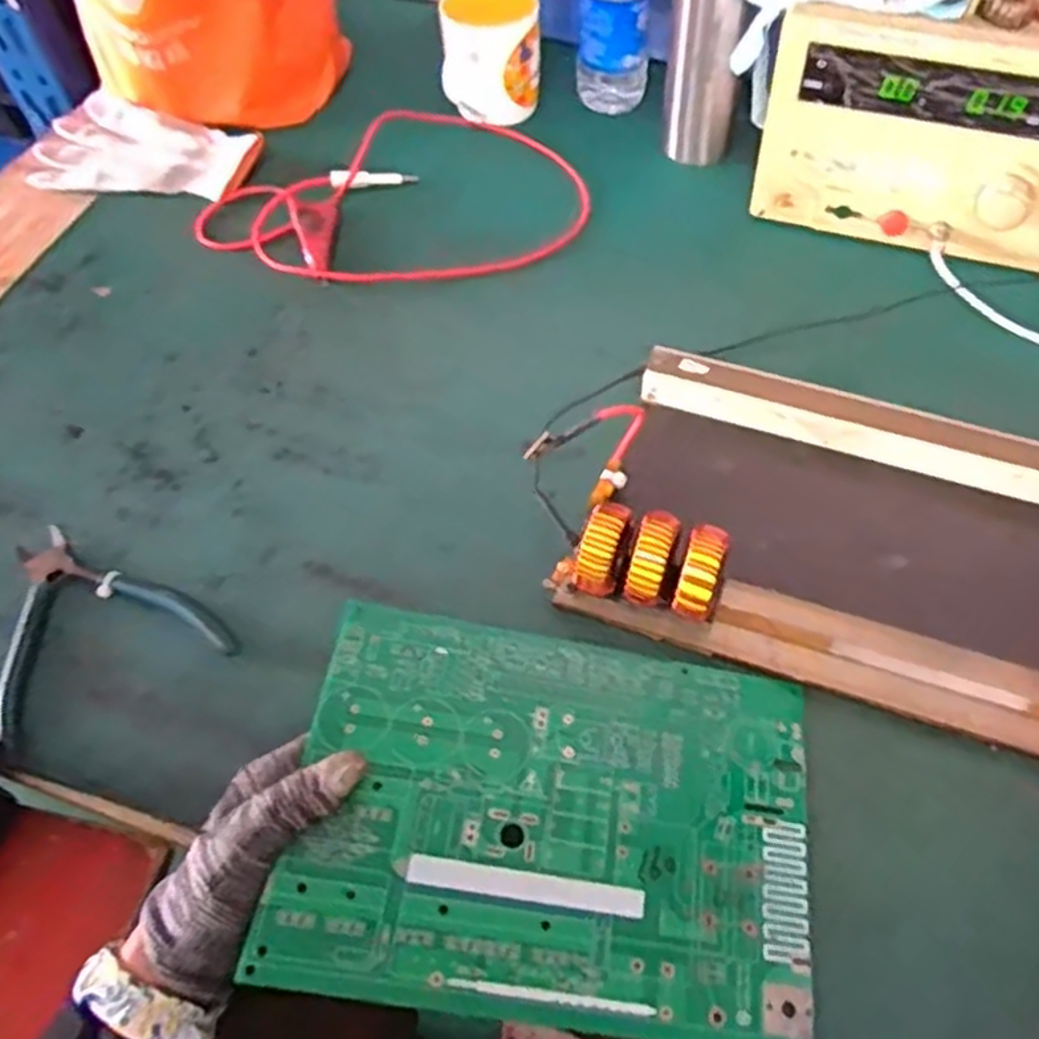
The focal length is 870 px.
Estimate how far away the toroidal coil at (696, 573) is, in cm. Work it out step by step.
Opposite edges: (714, 526), (690, 618)
True span ≈ 5.4 cm
Span in pixels = √((714 − 690)² + (618 − 526)²) = 95 px
Depth = focal length × true span / span in pixels = 870 × 5.4 / 95 = 49.5 cm
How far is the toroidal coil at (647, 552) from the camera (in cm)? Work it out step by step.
Opposite edges: (664, 511), (637, 604)
True span ≈ 5.5 cm
Span in pixels = √((664 − 637)² + (604 − 511)²) = 97 px
Depth = focal length × true span / span in pixels = 870 × 5.5 / 97 = 49.3 cm
